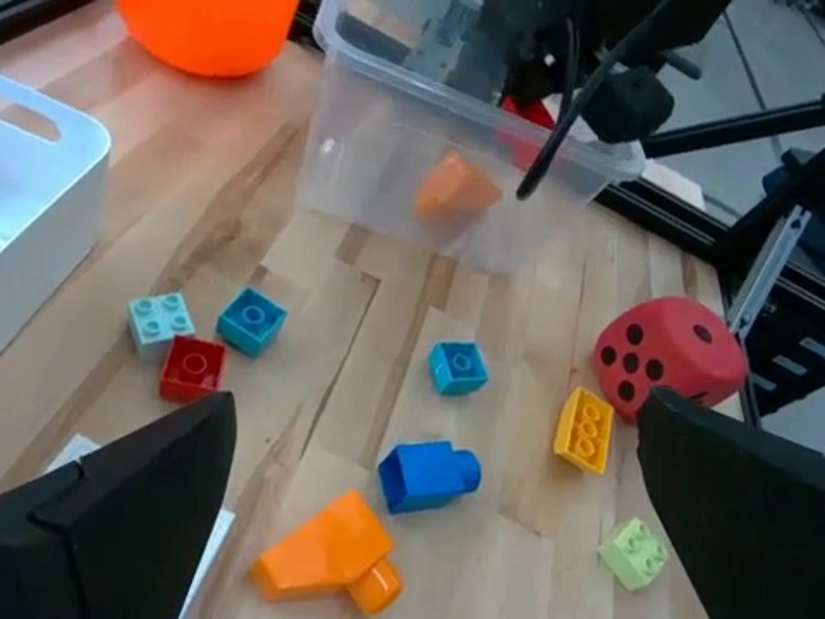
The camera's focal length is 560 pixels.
(1) Report the longest visible dimension of the blue brick @ (430, 471).
Solution: 62 millimetres
(2) Compared to 52 millimetres, is the blue brick @ (430, 471) wider?
Solution: no
(3) The pink-red die — depth?
Solution: 411 millimetres
